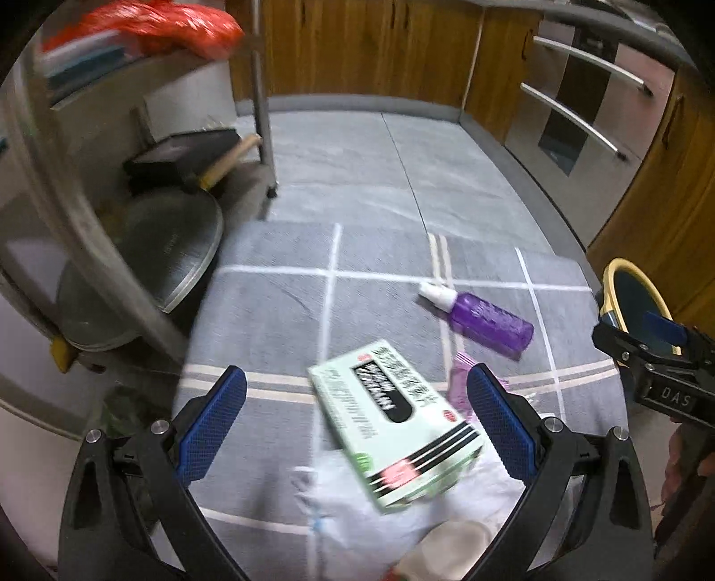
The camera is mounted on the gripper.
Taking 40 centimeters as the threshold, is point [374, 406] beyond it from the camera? no
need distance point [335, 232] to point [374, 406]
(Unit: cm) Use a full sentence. The distance from point [335, 232] to point [374, 406] is 21.6 centimeters.
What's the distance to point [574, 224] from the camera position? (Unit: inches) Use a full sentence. Point [574, 224] sits 23.3 inches from the camera.
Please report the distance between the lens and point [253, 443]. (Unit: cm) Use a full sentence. The range from the camera to point [253, 443] is 18.7 centimeters.
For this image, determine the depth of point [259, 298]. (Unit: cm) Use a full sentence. In camera coordinates, point [259, 298] has a depth of 26.6 centimeters.
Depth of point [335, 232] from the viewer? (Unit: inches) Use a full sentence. The camera sees point [335, 232] at a depth of 12.8 inches.
